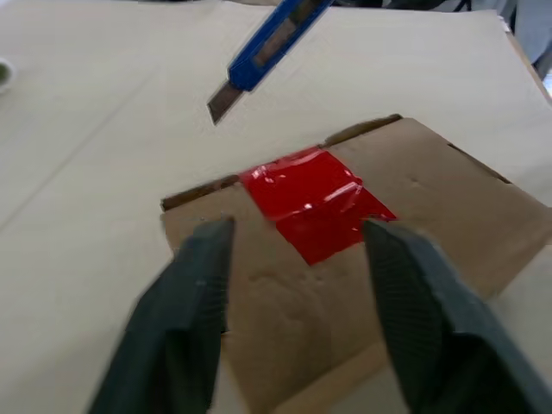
Input: What's the 3D distance the tape at column 314, row 199 to the point at column 314, row 369?
[a] 0.112m [b] 0.064m [c] 0.037m
Output: [b]
Input: What's the 3D distance the point at column 80, row 143 to the point at column 448, row 283?
[a] 0.368m [b] 0.262m
Output: [b]
Input: What's the 3D distance the point at column 276, row 184 to the point at column 348, row 182?
Output: 0.030m
